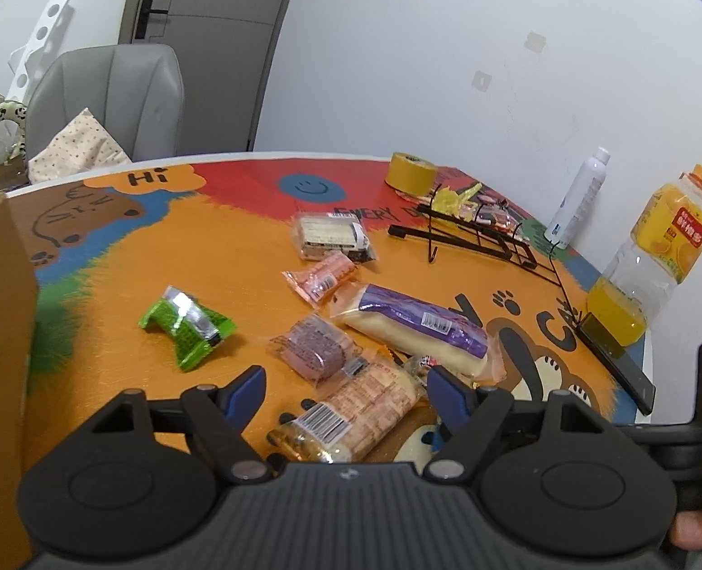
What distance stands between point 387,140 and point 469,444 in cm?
116.0

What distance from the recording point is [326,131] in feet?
4.406

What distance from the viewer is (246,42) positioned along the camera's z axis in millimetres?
1437

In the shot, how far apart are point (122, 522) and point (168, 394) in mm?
155

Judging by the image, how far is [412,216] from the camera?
46.7cm

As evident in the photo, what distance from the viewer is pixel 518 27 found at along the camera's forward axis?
61.9cm

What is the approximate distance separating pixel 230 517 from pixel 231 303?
0.708 feet

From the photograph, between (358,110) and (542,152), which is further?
(358,110)

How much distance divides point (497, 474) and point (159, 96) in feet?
3.226

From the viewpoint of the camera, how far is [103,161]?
0.662 meters

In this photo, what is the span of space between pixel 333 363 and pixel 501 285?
279mm

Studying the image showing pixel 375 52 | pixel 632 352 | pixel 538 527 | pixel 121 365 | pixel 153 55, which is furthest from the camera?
pixel 375 52

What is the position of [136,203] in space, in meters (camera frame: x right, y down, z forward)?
(-0.235, -0.090, 0.309)

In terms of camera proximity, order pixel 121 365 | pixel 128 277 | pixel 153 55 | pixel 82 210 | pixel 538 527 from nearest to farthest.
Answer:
pixel 538 527
pixel 121 365
pixel 128 277
pixel 82 210
pixel 153 55

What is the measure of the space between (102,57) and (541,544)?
1.128 metres

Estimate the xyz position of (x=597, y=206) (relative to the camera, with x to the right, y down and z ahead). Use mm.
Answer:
(571, -185, 613)

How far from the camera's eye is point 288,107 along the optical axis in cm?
153.7

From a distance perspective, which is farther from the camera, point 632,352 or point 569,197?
point 569,197

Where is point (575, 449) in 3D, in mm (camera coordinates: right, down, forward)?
(49, 36, 55)

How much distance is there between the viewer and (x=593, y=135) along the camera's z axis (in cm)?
57.6

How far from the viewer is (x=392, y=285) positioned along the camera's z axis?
0.322 metres

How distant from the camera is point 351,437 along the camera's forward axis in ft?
0.542
